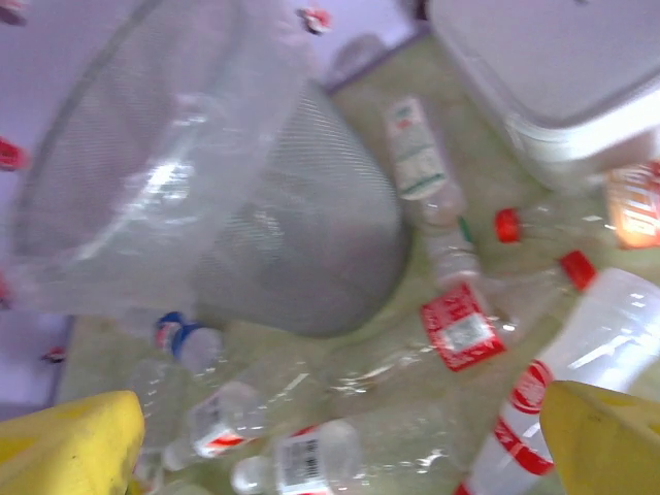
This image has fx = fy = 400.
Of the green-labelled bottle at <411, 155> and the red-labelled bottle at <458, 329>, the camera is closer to the red-labelled bottle.
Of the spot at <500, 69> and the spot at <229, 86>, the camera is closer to the spot at <229, 86>.
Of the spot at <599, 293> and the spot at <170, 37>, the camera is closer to the spot at <599, 293>.
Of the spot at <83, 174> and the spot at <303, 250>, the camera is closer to the spot at <303, 250>.
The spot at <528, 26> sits 334 millimeters from the camera.
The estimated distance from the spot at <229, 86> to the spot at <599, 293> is 265 millimeters.
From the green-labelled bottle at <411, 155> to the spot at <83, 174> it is 310 millimeters.
